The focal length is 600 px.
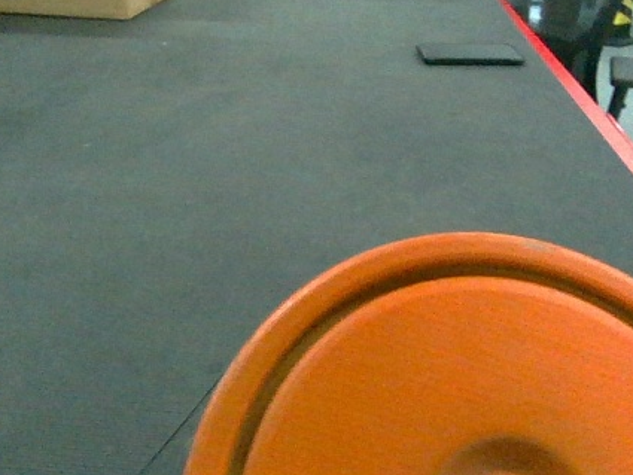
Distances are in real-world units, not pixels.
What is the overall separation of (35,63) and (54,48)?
0.083 meters

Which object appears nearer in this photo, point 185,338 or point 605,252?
point 185,338

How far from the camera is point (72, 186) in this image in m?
0.609

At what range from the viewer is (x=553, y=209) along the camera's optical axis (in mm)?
600

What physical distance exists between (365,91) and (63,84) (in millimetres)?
435

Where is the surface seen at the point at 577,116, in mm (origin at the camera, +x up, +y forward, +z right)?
(165, 808, 357)

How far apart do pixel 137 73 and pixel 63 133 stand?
0.729 feet

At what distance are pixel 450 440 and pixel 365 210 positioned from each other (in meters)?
0.486

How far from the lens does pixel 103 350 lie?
417 mm

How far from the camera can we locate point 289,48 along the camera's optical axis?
3.365 ft

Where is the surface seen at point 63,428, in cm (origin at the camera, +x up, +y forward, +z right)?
(-11.5, 36.5, -15.2)

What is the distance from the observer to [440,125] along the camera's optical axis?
0.769 m

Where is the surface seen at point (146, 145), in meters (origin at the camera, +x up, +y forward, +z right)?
(0.108, 0.696, -0.197)

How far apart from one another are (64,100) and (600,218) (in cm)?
67.9

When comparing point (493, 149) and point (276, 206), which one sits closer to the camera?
point (276, 206)

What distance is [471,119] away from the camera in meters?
0.786

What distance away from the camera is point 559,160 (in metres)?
0.694

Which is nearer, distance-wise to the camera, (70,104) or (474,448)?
(474,448)

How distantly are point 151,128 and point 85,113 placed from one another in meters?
0.104

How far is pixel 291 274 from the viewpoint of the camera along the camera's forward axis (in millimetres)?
495

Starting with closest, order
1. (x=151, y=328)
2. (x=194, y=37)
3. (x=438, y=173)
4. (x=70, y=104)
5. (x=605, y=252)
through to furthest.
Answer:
(x=151, y=328) < (x=605, y=252) < (x=438, y=173) < (x=70, y=104) < (x=194, y=37)

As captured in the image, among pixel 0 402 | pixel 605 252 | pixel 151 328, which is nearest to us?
pixel 0 402

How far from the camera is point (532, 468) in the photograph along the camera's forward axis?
0.322ft
